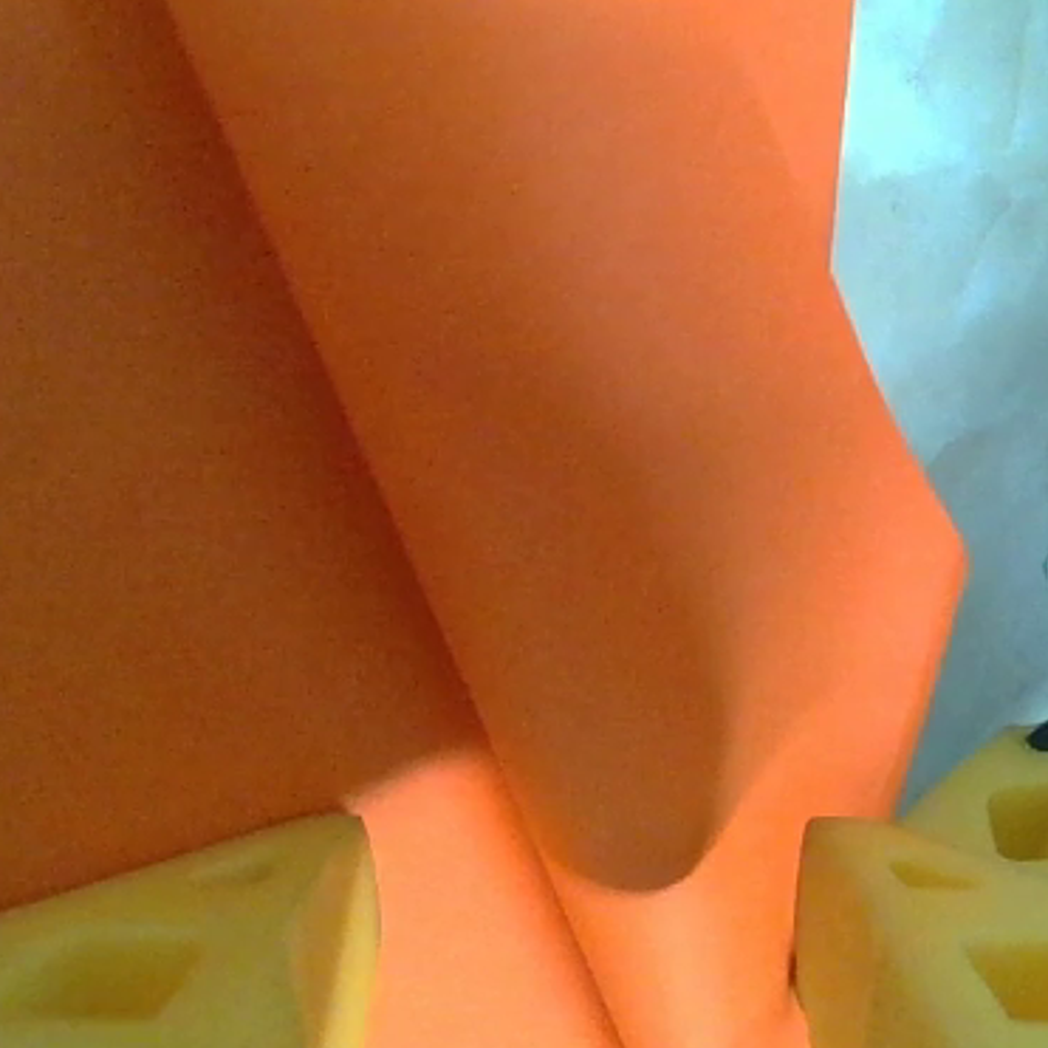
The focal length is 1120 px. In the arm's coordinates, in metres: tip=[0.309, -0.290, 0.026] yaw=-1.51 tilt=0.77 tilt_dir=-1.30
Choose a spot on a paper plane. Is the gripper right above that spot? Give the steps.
Paper plane: at (114, 487)
Going straight down, the gripper lands at: (525, 831)
Gap right in the image ≈ -0.030 m
Gap up in the image ≈ 0.038 m
Image right, in the arm's axes = (cos(yaw), sin(yaw)) = (cos(-1.51), sin(-1.51)) = (0.061, -0.998)
Image up, in the arm's axes = (-sin(yaw), cos(yaw)) = (0.998, 0.061)
Move = gap right · image right + gap up · image up = -0.030 · (0.061, -0.998) + 0.038 · (0.998, 0.061) = (0.036, 0.032) m
Goal = tip + move = (0.309, -0.290) + (0.036, 0.032) = (0.345, -0.258) m
Length of the move = √(0.036² + 0.032²) = 0.048 m
Lined up (within 0.02 m)? 0.048 ≥ 0.02, so no
